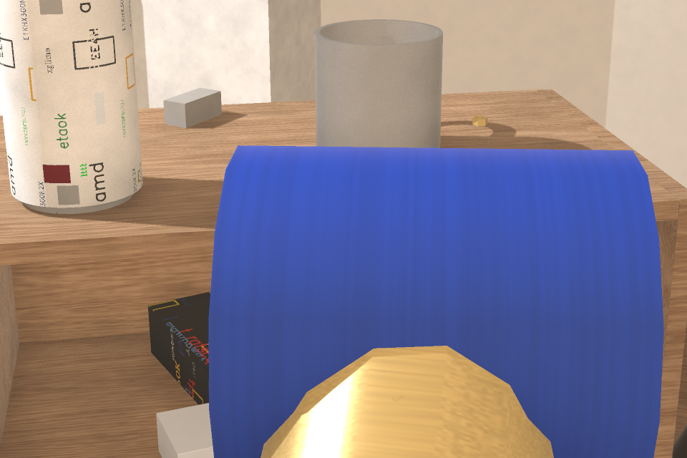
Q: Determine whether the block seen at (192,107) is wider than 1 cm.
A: Yes.
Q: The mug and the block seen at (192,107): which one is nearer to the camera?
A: The mug.
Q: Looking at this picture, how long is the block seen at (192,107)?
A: 5 cm.
